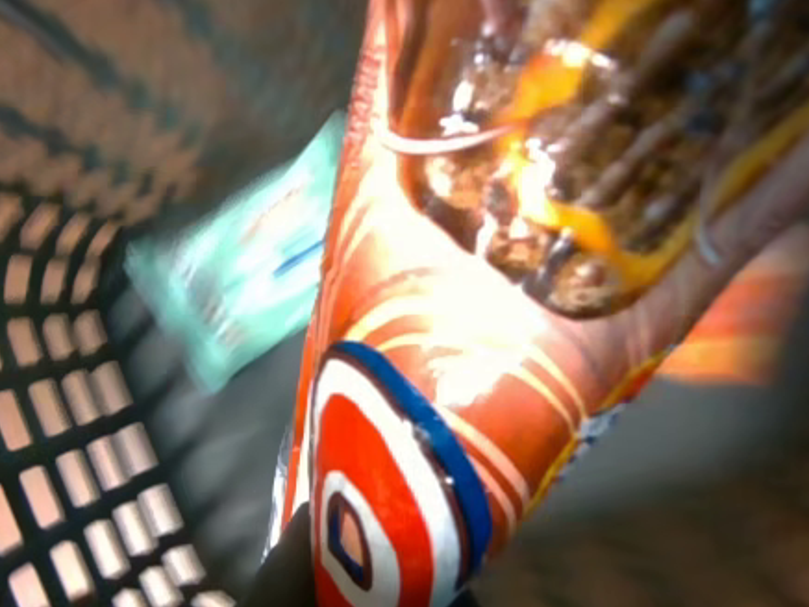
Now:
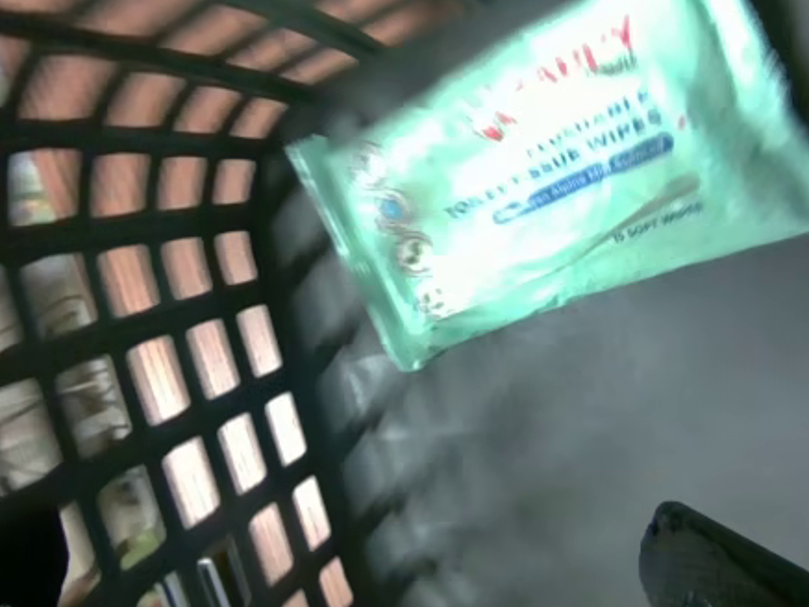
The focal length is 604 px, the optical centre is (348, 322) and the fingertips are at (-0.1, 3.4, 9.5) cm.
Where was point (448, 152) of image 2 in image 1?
[224, 252]
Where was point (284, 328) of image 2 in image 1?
[129, 377]
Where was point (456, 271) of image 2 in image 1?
[237, 318]
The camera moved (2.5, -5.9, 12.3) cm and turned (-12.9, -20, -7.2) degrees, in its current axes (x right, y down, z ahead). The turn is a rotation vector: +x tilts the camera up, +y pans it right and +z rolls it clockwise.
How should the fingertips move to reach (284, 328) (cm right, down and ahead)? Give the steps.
Same point in image 1: (129, 377)
Lens distortion: small
Corrected for the turn = (129, 377) rotated by (12.9, 20, 7.2) degrees = (352, 227)
Parallax in y = 227 - 328 = -101 px
Pixels from centre = 227 - 322 = -95 px
Depth = (focal length · move down - pixels from centre · move ahead) / parallax = (604 · (-5.9) - (-95) · 12.3) / (-101) = (-3563.6 - (-1168.5)) / (-101) = -2395.1 / (-101) = 23.7 cm
Right of the camera = (x - centre x) · depth / focal length = (284 - 348) · 23.7 / 604 = -2.5 cm
Down from the camera = (y - centre y) · depth / focal length = (328 - 322) · 23.7 / 604 = 0.2 cm
From the fingertips = (right, down, depth) - fingertips = (-2.5, 0.2, 23.7) - (-0.1, 3.4, 9.5) = (-2.4, -3.2, 14.2) cm
If I closed now, would that point be between the fingertips? no
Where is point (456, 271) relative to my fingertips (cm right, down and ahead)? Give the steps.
Same point in image 1: (237, 318)
Lens distortion: small
Corrected for the turn = (237, 318) rotated by (12.9, 20, 7.2) degrees = (461, 178)
Parallax in y = 178 - 271 = -93 px
Pixels from centre = 178 - 322 = -144 px
Depth = (focal length · move down - pixels from centre · move ahead) / parallax = (604 · (-5.9) - (-144) · 12.3) / (-93) = (-3563.6 - (-1771.2)) / (-93) = -1792.4 / (-93) = 19.3 cm
Right of the camera = (x - centre x) · depth / focal length = (456 - 348) · 19.3 / 604 = 3.5 cm
Down from the camera = (y - centre y) · depth / focal length = (271 - 322) · 19.3 / 604 = -1.6 cm
From the fingertips = (right, down, depth) - fingertips = (3.5, -1.6, 19.3) - (-0.1, 3.4, 9.5) = (3.6, -5.0, 9.8) cm
If I closed now, would that point be between the fingertips? no
